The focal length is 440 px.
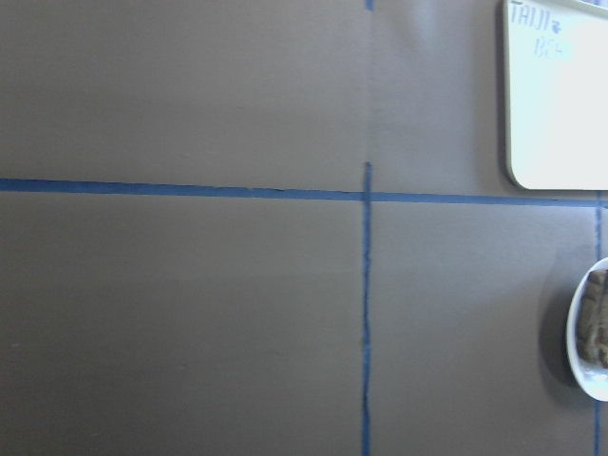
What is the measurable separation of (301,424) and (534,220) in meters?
0.402

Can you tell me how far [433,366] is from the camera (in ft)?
1.711

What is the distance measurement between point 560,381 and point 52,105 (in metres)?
0.693

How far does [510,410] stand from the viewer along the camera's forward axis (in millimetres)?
574

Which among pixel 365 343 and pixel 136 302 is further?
pixel 365 343

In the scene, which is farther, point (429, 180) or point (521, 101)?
point (521, 101)

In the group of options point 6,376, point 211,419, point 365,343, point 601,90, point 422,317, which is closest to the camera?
point 6,376

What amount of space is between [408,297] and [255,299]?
0.185 meters

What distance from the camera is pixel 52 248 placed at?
0.359m

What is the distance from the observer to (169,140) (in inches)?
15.67

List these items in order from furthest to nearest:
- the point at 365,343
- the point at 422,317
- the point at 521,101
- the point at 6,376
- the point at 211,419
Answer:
the point at 521,101, the point at 422,317, the point at 365,343, the point at 211,419, the point at 6,376

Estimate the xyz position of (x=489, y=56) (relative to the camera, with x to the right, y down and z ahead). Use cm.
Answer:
(23.5, -22.1, 56.0)

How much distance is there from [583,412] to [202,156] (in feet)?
2.099

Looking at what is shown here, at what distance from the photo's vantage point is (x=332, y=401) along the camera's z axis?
466 mm

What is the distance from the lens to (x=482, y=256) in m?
0.553

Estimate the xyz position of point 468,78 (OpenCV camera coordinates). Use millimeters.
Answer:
(203, -188, 545)

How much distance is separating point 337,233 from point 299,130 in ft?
0.373

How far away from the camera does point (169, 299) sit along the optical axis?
0.397 metres

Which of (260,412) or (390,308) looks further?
(390,308)

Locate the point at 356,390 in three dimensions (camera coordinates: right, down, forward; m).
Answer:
(0.056, 0.173, 0.478)

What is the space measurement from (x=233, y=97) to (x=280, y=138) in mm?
60

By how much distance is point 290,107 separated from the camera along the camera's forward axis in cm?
44.7

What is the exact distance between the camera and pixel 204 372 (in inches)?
16.14
